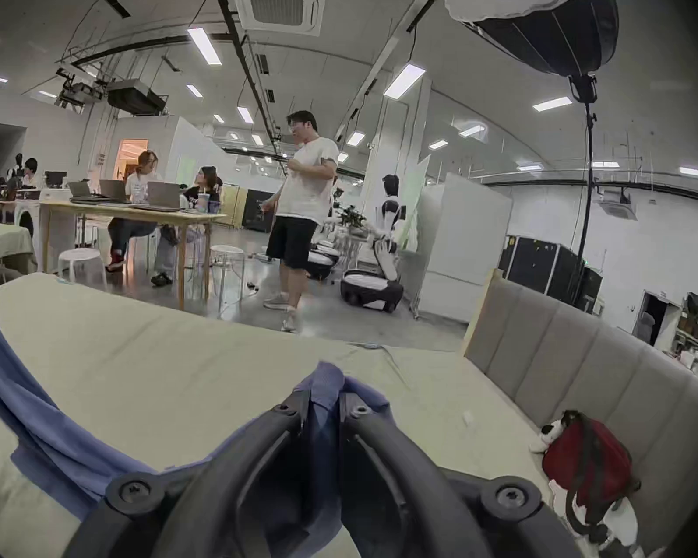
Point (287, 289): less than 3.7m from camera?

Yes.

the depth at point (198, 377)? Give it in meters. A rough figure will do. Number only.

0.5

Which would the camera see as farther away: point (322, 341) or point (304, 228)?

point (304, 228)

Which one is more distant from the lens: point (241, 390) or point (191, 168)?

point (191, 168)

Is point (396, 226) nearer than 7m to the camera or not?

Yes.

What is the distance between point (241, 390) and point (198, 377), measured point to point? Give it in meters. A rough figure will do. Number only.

0.1

